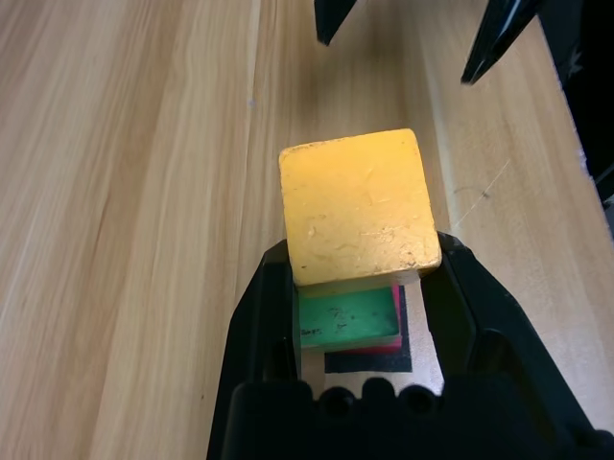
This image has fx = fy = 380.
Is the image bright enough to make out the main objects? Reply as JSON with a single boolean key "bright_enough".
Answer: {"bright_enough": true}
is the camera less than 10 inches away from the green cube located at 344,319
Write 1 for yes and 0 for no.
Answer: 1
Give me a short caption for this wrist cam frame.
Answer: Gripper holding a block over a table
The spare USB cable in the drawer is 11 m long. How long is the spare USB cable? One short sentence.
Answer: The spare USB cable is 11 m long.
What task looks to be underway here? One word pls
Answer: Stacking
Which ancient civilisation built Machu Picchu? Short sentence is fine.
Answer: Machu Picchu was built by the Inca.
